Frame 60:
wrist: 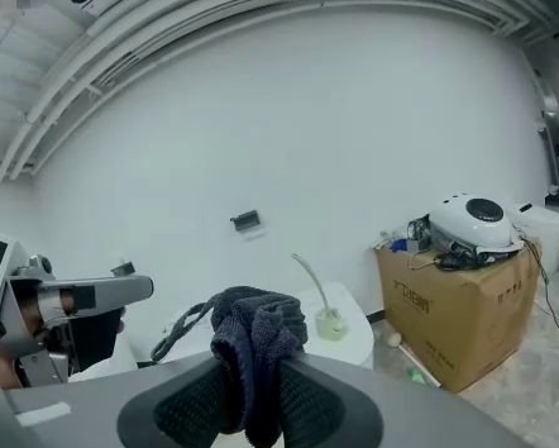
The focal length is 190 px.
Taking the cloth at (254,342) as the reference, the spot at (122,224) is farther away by 120cm.
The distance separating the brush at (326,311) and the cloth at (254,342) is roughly 79cm.
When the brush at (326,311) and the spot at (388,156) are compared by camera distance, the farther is the spot at (388,156).
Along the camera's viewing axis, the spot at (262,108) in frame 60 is 126cm out.
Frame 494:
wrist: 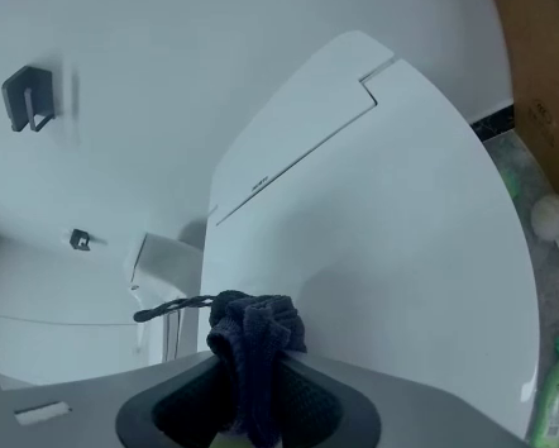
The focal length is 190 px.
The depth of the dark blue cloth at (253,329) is 9cm.
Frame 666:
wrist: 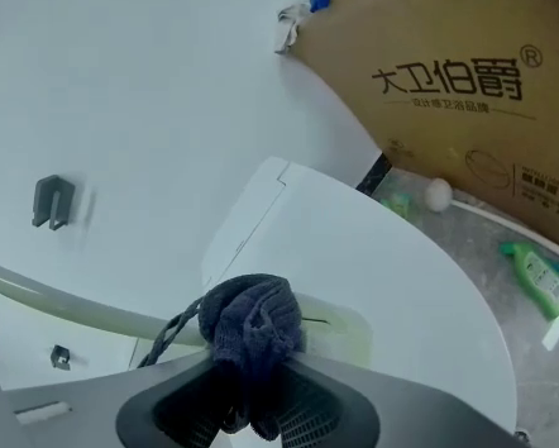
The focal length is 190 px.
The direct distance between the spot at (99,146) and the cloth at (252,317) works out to 71cm.
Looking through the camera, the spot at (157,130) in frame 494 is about 45cm away.
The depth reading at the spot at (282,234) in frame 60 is 132cm.
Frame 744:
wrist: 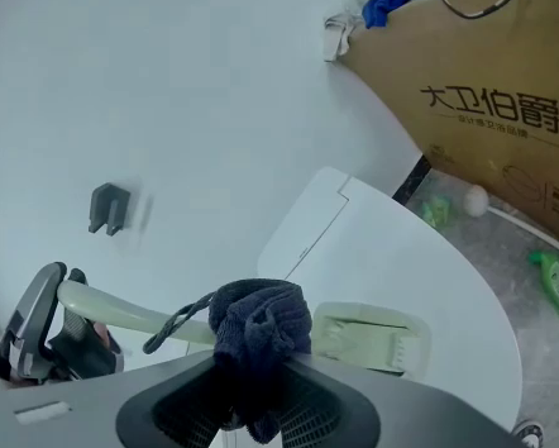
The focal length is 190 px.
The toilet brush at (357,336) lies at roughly 19cm from the camera.
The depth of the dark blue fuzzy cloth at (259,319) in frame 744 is 9cm.
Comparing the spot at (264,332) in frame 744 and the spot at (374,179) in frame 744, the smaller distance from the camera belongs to the spot at (264,332) in frame 744.
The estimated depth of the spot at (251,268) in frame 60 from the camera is 133cm.
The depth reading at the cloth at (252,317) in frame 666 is 9cm.
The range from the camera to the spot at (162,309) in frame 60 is 133cm.
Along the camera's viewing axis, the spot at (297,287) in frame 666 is 24cm out.
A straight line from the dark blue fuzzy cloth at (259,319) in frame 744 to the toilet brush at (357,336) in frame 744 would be 16cm long.
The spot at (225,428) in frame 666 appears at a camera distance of 7cm.
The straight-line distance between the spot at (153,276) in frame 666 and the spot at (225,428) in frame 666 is 77cm.
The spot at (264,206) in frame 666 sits 42cm from the camera.
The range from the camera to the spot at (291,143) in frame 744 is 63cm.
